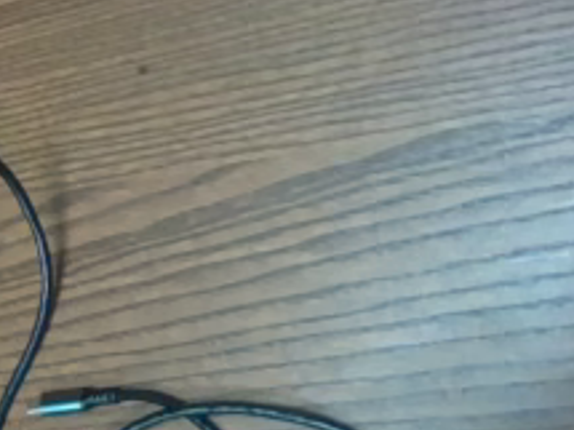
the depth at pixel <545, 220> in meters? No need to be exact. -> 0.32 m
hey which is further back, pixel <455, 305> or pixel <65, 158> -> Pixel <65, 158>
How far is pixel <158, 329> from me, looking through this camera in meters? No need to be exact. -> 0.36 m
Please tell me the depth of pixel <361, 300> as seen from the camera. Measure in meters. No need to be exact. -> 0.34 m
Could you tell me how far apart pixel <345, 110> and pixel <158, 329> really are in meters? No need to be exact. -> 0.12 m
